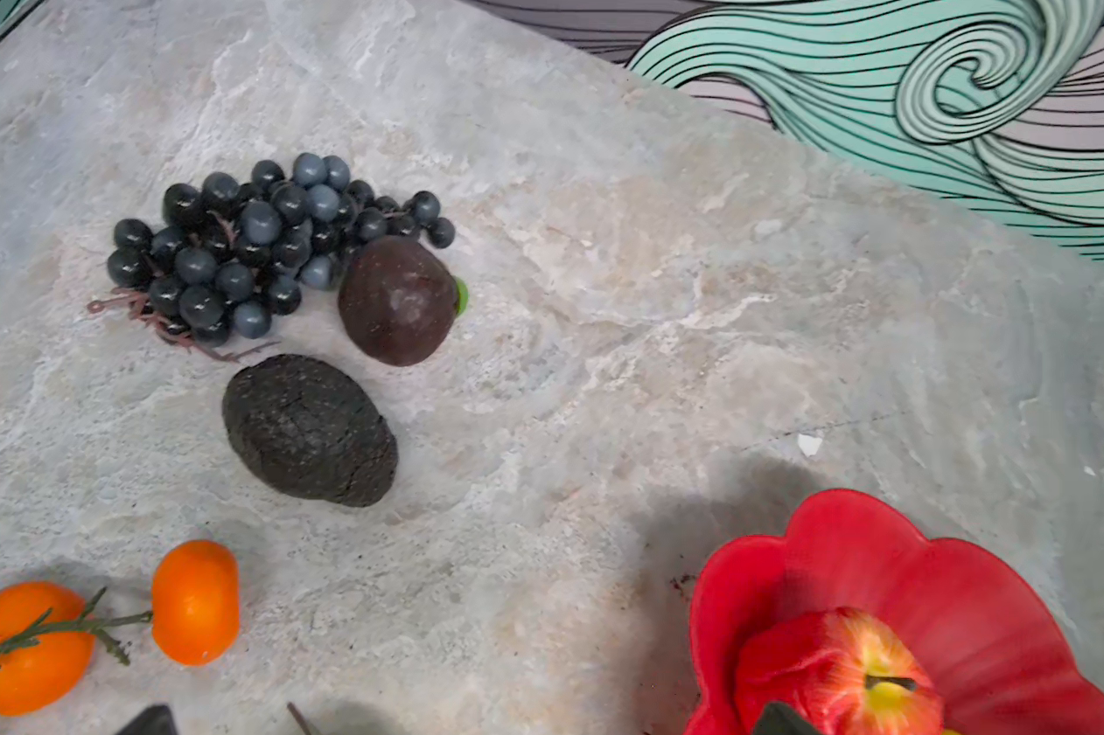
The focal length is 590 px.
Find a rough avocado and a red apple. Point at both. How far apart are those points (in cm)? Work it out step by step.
Rough avocado: pixel (310, 435), depth: about 24.4 cm
Red apple: pixel (829, 662), depth: about 23.9 cm
Offset across the image: about 22.9 cm
Depth offset = 24.4 - 23.9 = 0.5 cm
Distance = sqrt(offset across the image^2 + depth offset^2) = sqrt(22.9^2 + 0.5^2) = 22.9 cm
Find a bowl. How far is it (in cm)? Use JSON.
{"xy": [853, 556], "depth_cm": 30.5}
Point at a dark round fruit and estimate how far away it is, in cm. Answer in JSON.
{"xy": [129, 268], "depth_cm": 28.2}
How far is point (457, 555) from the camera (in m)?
0.290
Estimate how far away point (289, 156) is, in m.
0.379
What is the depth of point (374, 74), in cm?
43.7
